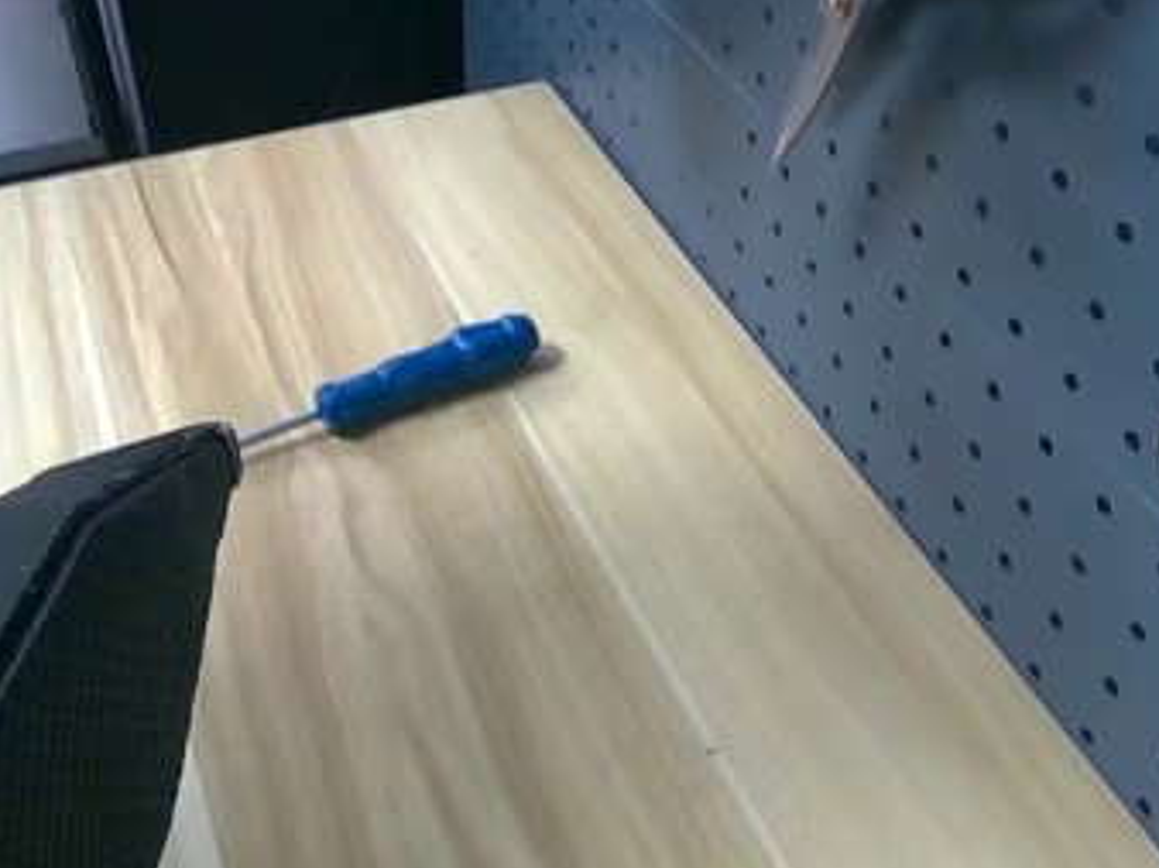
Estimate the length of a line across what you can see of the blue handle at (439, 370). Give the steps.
True size: about 8.5 cm
Opposite edges: (322, 417), (535, 332)
Size in the image = sqrt((535 - 322)^2 + (417 - 332)^2) = 229 px
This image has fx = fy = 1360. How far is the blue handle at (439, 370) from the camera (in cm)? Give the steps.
Distance from the camera = focal length * true size / size in the image = 1360 * 8.5 / 229 = 50.5 cm
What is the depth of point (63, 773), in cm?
7.3
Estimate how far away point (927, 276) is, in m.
0.39
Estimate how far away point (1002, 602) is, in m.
0.40
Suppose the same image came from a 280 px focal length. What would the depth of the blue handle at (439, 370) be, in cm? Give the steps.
Distance from the camera = focal length * true size / size in the image = 280 * 8.5 / 229 = 10.4 cm
